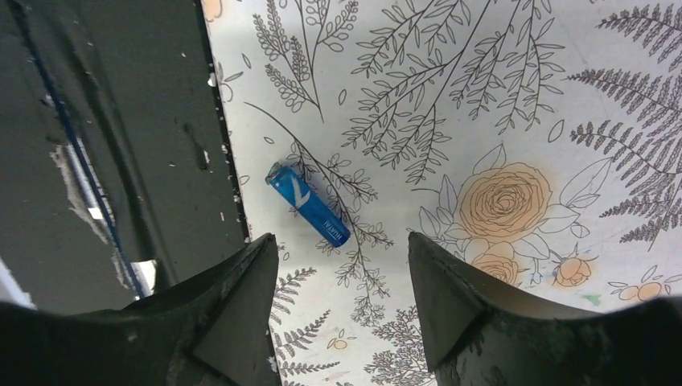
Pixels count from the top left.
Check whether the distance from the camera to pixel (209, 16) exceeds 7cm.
yes
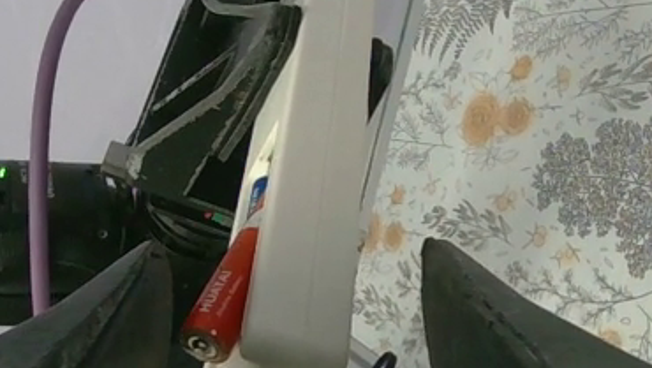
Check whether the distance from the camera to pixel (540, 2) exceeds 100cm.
no
